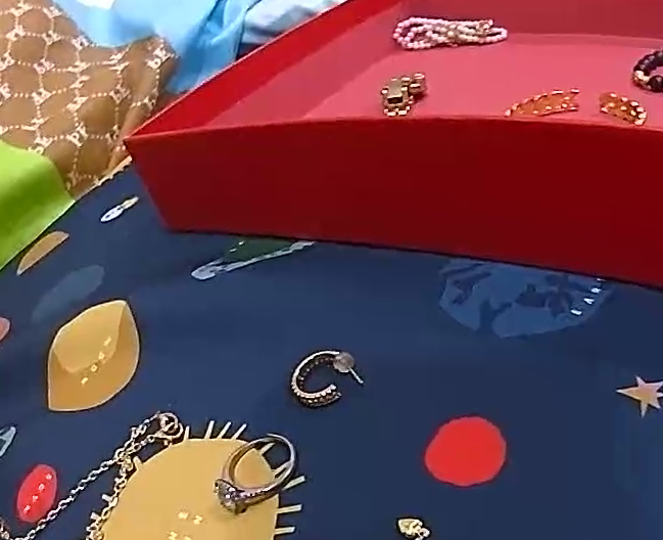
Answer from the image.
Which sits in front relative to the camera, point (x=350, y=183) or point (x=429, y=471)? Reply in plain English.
Point (x=429, y=471), I think.
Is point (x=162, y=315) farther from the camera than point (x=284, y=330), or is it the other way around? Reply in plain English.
Probably point (x=162, y=315).
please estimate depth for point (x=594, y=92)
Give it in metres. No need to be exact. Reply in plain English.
About 0.28 meters.
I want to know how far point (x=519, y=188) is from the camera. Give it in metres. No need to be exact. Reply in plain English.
About 0.17 meters from the camera.
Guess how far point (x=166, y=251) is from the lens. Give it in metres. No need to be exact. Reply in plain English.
The camera is 0.27 meters from point (x=166, y=251).
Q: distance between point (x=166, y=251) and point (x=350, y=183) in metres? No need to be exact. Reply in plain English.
Somewhere around 0.10 meters.
